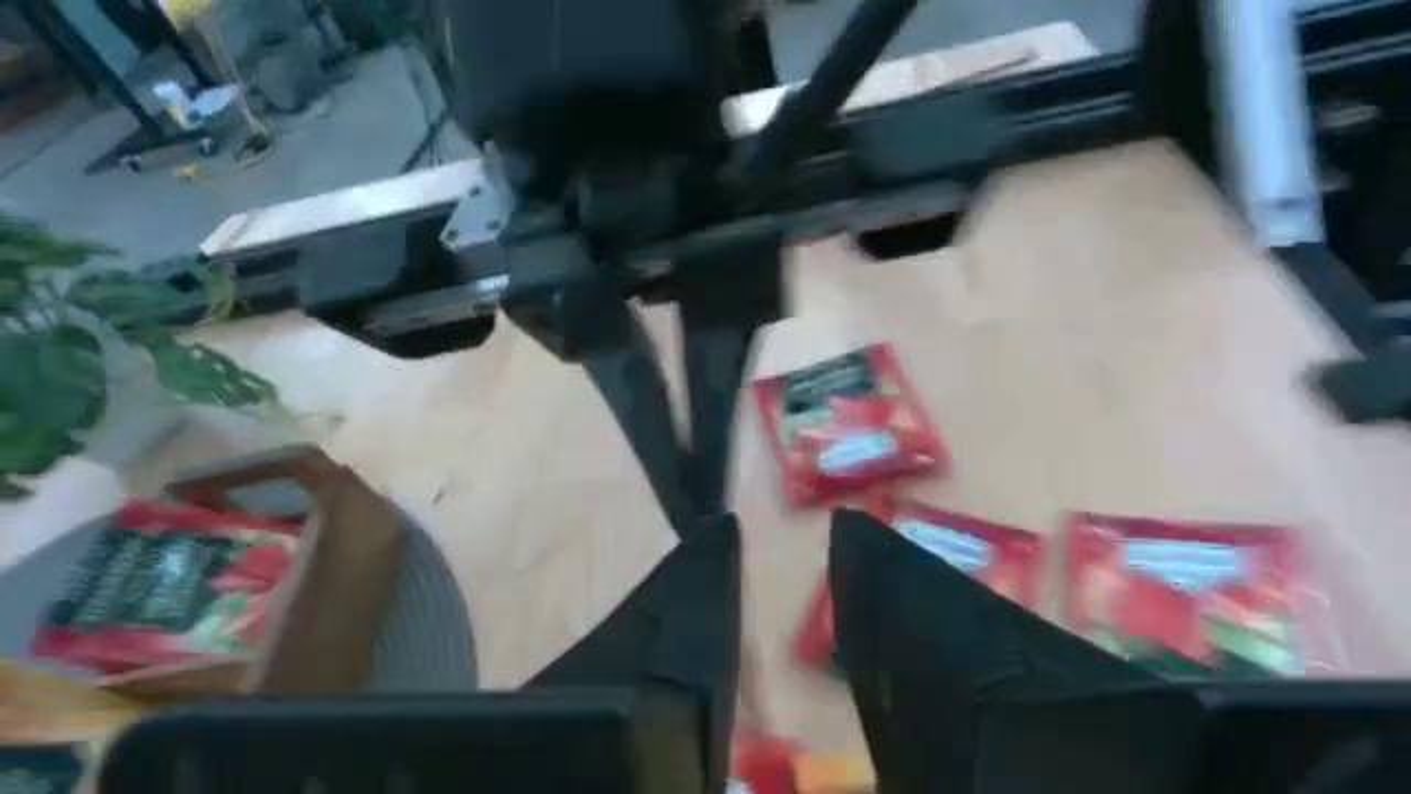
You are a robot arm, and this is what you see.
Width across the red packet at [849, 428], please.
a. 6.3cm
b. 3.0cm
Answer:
a
